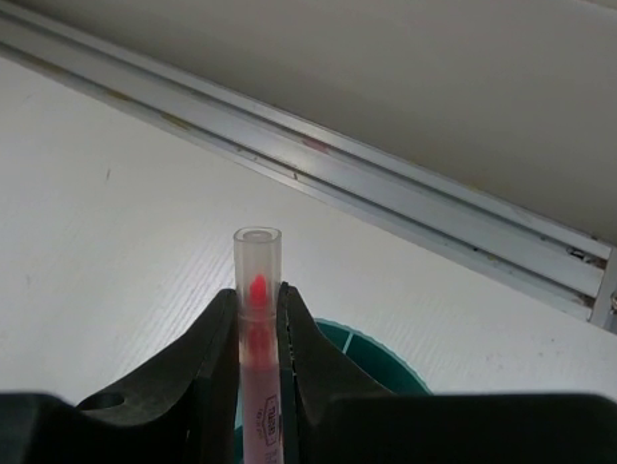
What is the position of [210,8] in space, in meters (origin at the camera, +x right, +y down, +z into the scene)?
(-0.069, -0.157, 0.367)

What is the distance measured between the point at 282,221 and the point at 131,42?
0.735ft

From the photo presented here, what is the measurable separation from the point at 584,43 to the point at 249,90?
24.9cm

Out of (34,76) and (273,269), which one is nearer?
(273,269)

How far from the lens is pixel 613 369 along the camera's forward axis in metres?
0.319

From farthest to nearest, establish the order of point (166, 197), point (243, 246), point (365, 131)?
point (365, 131) → point (166, 197) → point (243, 246)

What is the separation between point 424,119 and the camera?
0.366m

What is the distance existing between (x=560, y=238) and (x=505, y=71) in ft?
0.441

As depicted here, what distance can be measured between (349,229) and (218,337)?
0.257 m

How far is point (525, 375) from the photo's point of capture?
318mm

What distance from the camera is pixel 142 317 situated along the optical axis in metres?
0.335

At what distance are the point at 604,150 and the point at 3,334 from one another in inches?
15.29

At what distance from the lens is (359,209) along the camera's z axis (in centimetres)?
38.3

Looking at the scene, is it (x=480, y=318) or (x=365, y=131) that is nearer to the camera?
(x=480, y=318)

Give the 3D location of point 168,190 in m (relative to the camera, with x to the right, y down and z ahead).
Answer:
(-0.099, -0.029, 0.370)

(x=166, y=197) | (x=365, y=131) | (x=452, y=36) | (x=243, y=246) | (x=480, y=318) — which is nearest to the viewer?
(x=243, y=246)

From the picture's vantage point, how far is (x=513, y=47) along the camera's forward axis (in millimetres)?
285

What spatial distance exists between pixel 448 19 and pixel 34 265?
0.302 metres

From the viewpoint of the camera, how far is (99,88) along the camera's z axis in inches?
16.84

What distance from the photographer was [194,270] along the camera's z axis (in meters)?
0.347

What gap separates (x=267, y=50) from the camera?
14.89 inches

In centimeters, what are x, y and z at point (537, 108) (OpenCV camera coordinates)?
(13.2, -7.1, 31.2)
